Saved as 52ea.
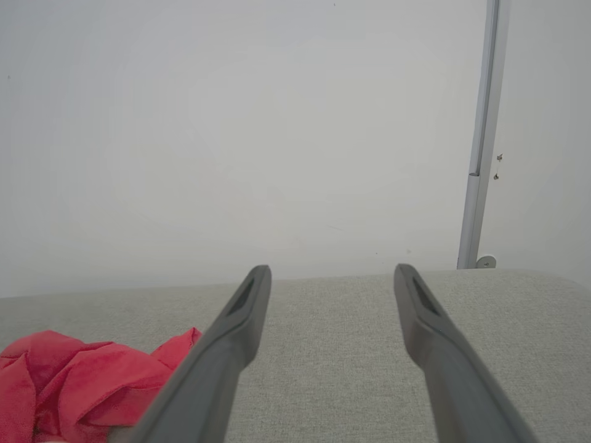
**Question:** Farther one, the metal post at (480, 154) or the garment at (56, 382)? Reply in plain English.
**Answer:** Comparing how far the metal post at (480, 154) and the garment at (56, 382) are from the camera, the farther is the metal post.

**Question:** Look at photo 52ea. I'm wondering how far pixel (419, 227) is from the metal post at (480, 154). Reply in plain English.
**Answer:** The distance separating the metal post at (480, 154) and pixel (419, 227) is roughly 18.6 cm.

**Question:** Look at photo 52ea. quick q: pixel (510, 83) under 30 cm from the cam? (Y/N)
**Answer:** N

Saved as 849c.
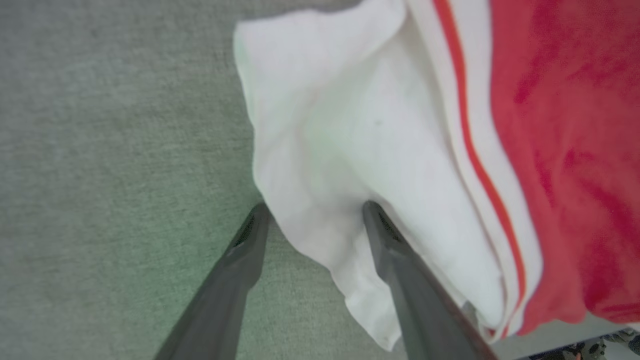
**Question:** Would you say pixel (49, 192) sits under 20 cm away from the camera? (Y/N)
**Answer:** Y

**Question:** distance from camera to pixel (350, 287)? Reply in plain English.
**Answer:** Pixel (350, 287) appears at a camera distance of 10.5 cm.

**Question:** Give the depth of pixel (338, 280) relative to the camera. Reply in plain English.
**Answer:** Along the camera's viewing axis, pixel (338, 280) is 10.4 cm out.

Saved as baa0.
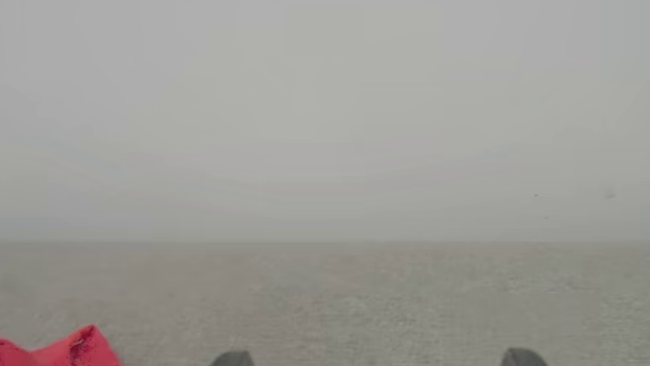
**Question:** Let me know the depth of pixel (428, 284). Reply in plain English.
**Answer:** In camera coordinates, pixel (428, 284) has a depth of 37.3 cm.

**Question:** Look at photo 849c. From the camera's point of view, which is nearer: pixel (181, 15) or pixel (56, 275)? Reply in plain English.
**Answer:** Between pixel (181, 15) and pixel (56, 275), the lens is nearest to pixel (181, 15).

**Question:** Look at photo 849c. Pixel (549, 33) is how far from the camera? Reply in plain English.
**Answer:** The image puts pixel (549, 33) at a depth of 7.7 cm.

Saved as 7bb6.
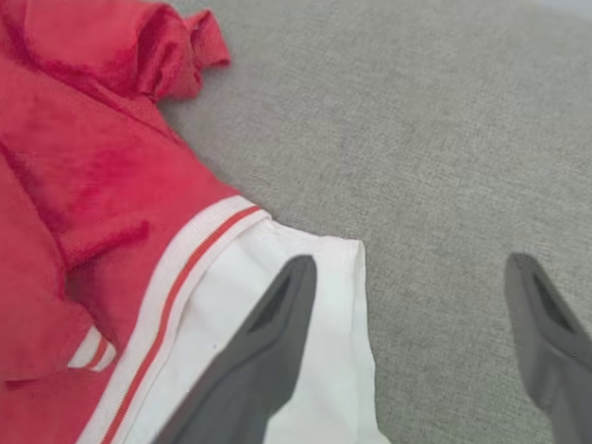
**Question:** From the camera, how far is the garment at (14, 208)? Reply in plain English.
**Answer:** The distance between the lens and the garment at (14, 208) is 20.6 cm.

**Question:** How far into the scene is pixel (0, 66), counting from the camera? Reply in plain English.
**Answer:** Looking through the camera, pixel (0, 66) is about 22.4 cm away.

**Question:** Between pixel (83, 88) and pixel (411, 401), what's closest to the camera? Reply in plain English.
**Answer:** Between pixel (83, 88) and pixel (411, 401), the one closer to the camera is pixel (411, 401).

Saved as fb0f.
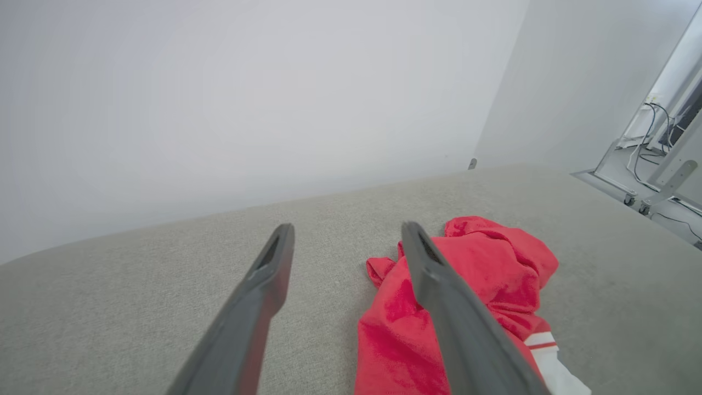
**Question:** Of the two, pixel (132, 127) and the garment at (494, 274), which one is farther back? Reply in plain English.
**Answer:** When pixel (132, 127) and the garment at (494, 274) are compared by camera distance, the farther is pixel (132, 127).

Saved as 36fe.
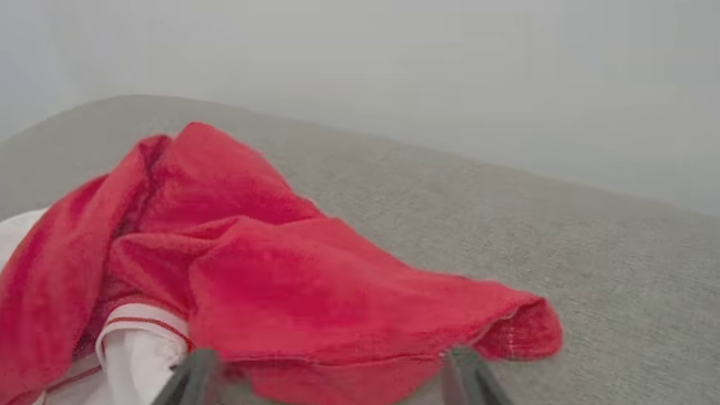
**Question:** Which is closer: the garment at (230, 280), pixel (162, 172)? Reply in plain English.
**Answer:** Of the two, the garment at (230, 280) and pixel (162, 172), the one nearest the camera is the garment at (230, 280).

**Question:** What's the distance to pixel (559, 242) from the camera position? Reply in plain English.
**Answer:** The range from the camera to pixel (559, 242) is 33.8 cm.

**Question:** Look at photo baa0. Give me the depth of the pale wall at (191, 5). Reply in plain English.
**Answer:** From the look of it, the pale wall at (191, 5) is 51.5 cm from the camera.

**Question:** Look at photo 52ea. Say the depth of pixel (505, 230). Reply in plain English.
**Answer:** The distance between the camera and pixel (505, 230) comes out to 63.4 cm.

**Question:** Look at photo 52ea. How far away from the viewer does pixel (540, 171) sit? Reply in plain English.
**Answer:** Pixel (540, 171) sits 57.9 cm from the camera.

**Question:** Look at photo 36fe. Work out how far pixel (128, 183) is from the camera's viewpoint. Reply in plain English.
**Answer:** From where the picture was taken, pixel (128, 183) is about 27.3 cm away.

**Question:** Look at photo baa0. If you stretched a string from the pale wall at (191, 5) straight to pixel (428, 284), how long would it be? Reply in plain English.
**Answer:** The straight-line distance between the pale wall at (191, 5) and pixel (428, 284) is 30.0 cm.

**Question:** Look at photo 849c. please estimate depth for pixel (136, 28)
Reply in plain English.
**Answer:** The depth at pixel (136, 28) is 7.0 cm.

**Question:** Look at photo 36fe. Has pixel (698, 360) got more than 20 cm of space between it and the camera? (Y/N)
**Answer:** Y

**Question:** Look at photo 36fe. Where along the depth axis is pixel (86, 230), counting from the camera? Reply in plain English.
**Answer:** Pixel (86, 230) appears at a camera distance of 25.5 cm.

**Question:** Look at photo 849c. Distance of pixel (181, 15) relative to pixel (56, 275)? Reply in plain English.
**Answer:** The actual distance between pixel (56, 275) and pixel (181, 15) is close to 11.0 cm.

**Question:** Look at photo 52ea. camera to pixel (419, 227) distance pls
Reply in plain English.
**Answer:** The camera sees pixel (419, 227) at a depth of 59.9 cm.

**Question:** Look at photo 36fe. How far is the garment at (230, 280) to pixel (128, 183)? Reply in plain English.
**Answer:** The straight-line distance between the garment at (230, 280) and pixel (128, 183) is 8.1 cm.

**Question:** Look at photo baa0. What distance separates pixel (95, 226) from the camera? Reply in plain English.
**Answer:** Pixel (95, 226) sits 62.1 cm from the camera.

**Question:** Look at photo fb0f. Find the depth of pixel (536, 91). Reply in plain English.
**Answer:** The estimated depth of pixel (536, 91) from the camera is 82.7 cm.

